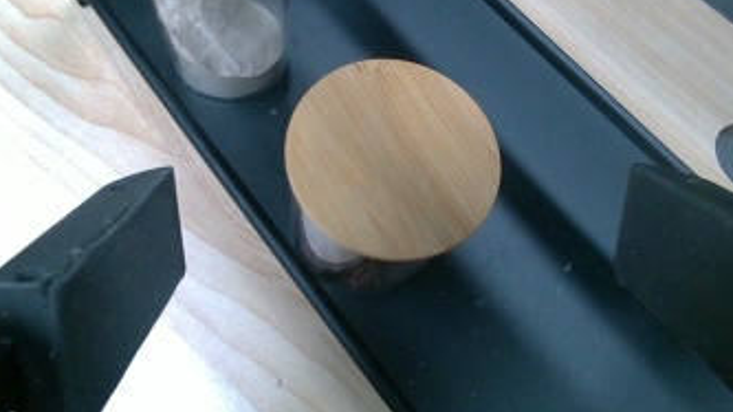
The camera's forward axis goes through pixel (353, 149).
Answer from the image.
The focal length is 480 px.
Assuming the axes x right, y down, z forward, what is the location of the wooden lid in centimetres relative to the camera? (1.2, -0.2, 14.9)
